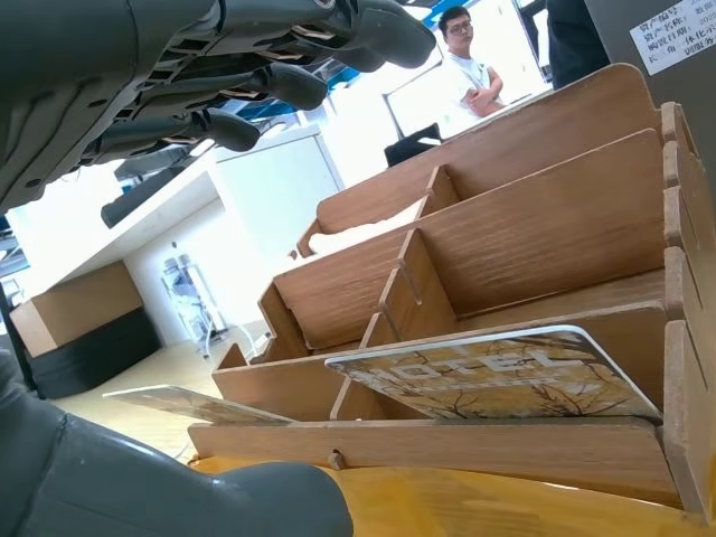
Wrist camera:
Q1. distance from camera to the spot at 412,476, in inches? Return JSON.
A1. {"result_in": 5.6}

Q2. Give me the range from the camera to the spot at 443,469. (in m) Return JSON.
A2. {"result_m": 0.134}

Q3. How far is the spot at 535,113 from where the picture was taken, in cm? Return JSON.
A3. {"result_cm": 21.9}

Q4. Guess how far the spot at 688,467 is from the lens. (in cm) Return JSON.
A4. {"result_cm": 9.1}

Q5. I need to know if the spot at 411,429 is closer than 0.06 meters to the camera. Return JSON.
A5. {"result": false}

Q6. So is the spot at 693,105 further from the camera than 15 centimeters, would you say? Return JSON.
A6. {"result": true}

